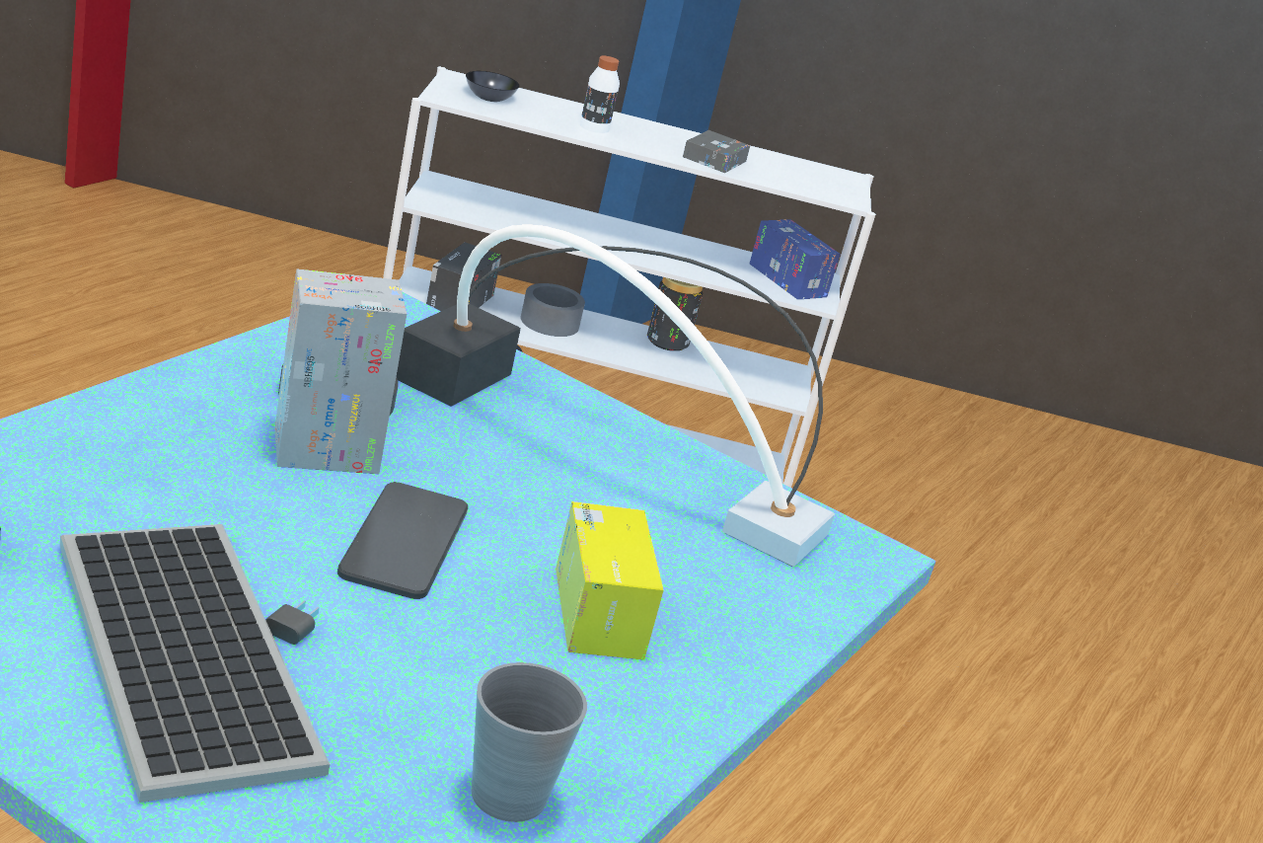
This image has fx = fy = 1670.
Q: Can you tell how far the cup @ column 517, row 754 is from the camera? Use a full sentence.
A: In camera coordinates, the cup @ column 517, row 754 has a depth of 1.13 metres.
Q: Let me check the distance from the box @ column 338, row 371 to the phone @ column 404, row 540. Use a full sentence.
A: The distance of the box @ column 338, row 371 from the phone @ column 404, row 540 is about 0.16 metres.
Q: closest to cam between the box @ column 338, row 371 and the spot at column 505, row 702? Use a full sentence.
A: Comparing how far the box @ column 338, row 371 and the spot at column 505, row 702 are from the camera, the nearer is the spot at column 505, row 702.
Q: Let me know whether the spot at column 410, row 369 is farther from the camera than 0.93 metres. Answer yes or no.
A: yes
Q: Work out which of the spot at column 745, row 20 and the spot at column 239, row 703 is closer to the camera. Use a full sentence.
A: In the comparison between the spot at column 745, row 20 and the spot at column 239, row 703, the closer to the camera is the spot at column 239, row 703.
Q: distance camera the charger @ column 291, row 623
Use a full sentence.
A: Looking through the camera, the charger @ column 291, row 623 is about 1.29 metres away.
